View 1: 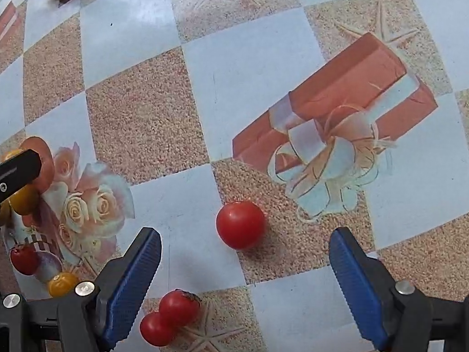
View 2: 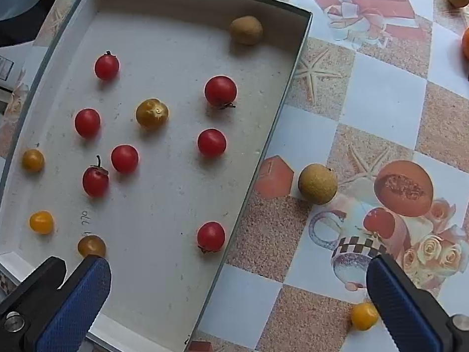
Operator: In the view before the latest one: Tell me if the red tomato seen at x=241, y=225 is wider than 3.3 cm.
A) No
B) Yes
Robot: A)
